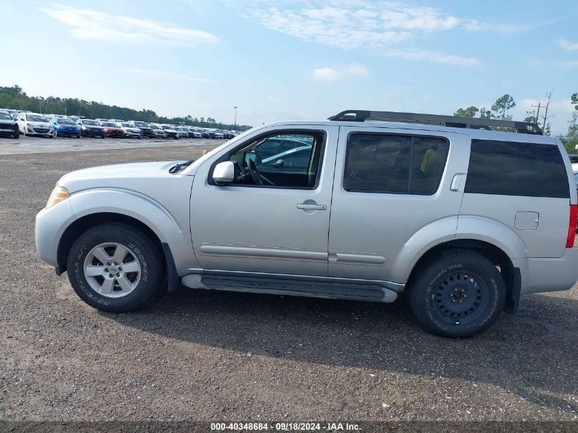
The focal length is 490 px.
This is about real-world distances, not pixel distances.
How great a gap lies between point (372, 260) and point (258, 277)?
104 centimetres

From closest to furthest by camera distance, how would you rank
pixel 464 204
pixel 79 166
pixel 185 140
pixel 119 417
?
pixel 119 417
pixel 464 204
pixel 79 166
pixel 185 140

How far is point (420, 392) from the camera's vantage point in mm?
3518

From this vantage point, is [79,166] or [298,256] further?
[79,166]

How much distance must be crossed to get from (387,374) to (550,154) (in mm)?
2399

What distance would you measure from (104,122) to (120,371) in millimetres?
51220

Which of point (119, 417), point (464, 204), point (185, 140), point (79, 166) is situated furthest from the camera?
point (185, 140)

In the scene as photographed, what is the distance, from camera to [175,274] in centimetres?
452

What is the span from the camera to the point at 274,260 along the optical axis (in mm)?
4426

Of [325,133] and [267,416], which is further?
[325,133]

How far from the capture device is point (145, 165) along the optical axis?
504 cm

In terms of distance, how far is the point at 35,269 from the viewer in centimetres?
570

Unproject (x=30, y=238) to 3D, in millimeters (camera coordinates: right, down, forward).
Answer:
(-3686, 312, 7039)

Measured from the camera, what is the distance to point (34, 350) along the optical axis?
381 cm

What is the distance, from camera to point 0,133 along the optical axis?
31.1 meters

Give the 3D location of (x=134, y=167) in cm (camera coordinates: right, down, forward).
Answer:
(-154, -49, 492)

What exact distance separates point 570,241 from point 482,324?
3.42ft

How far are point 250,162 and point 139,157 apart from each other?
799 inches

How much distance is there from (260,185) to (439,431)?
2501 mm

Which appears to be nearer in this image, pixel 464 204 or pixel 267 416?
pixel 267 416

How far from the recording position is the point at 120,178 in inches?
179

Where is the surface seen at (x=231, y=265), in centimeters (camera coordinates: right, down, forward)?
(-52, 44, 450)

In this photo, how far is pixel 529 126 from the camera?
4.65 m
